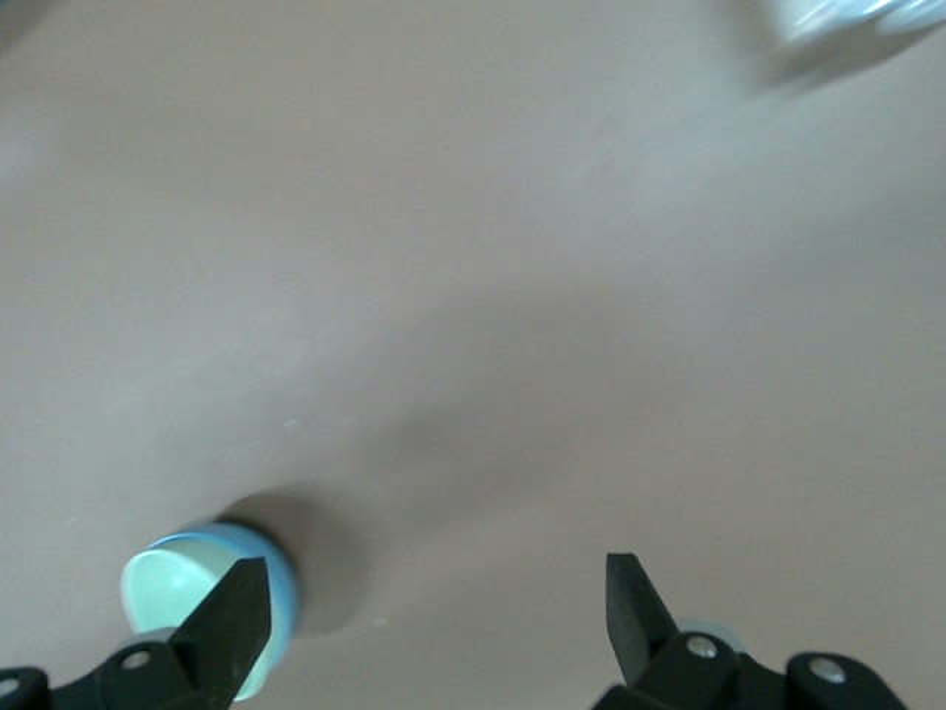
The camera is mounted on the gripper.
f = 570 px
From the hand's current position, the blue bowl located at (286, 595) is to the left.
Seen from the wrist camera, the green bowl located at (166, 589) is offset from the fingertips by 22.7 cm to the left.
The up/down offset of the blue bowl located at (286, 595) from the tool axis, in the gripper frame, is 16.0 cm down.
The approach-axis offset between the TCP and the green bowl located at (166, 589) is 26.0 cm.
